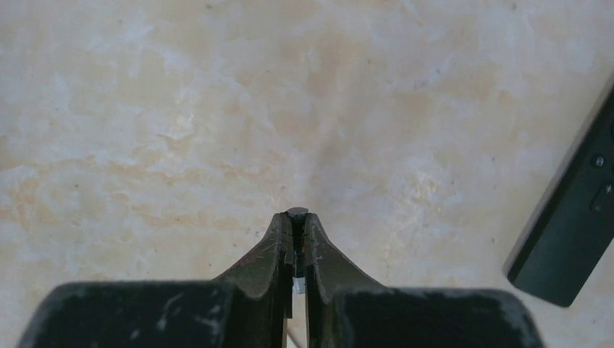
farther from lens, the point at <468, 132> or the point at <122, 169>: The point at <122, 169>
lens-to-point at <199, 238> distance: 23.0 cm
3D dist the point at <163, 43> to the point at <27, 75>: 10.8 cm
camera-to-point at <163, 43> distance: 21.0 cm
